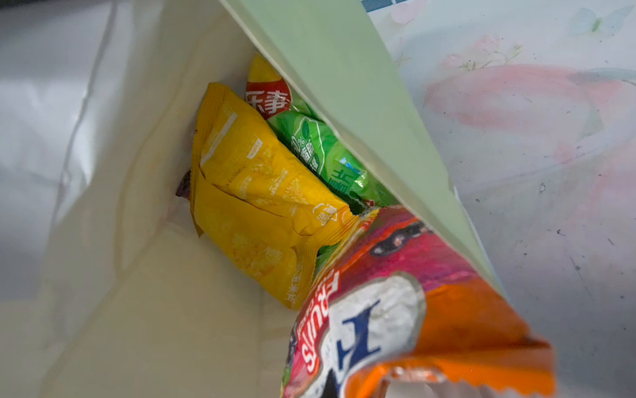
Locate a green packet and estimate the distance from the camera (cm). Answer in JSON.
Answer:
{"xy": [324, 151], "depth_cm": 21.2}

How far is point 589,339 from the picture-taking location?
0.556 feet

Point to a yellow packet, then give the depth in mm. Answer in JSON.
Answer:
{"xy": [251, 193], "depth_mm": 217}

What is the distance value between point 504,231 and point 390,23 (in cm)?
33.6

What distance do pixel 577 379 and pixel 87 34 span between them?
0.275m

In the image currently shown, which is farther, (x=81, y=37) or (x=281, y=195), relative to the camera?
(x=281, y=195)

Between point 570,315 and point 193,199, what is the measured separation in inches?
10.89

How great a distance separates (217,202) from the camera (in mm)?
227

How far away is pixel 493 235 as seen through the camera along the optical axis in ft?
0.750

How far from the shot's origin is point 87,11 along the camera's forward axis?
0.084m

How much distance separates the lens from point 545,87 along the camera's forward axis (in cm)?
26.2

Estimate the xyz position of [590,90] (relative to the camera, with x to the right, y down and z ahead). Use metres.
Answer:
(0.235, -0.087, 0.239)

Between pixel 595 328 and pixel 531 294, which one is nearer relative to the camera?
pixel 595 328

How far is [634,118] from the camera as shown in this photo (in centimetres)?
21.2

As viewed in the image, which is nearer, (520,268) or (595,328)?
(595,328)

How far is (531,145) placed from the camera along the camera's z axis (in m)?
0.245

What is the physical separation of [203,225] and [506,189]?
0.820 feet

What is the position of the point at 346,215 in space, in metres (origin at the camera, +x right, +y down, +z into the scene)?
(0.021, 0.012, 0.206)

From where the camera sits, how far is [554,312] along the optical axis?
7.29 inches
